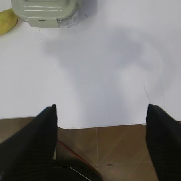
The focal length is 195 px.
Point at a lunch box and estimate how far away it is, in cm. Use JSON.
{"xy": [46, 5], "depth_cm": 29.4}
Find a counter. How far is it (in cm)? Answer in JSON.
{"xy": [134, 49], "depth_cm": 34.2}
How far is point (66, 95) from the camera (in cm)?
32.4
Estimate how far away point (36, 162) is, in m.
0.086
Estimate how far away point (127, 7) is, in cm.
36.2
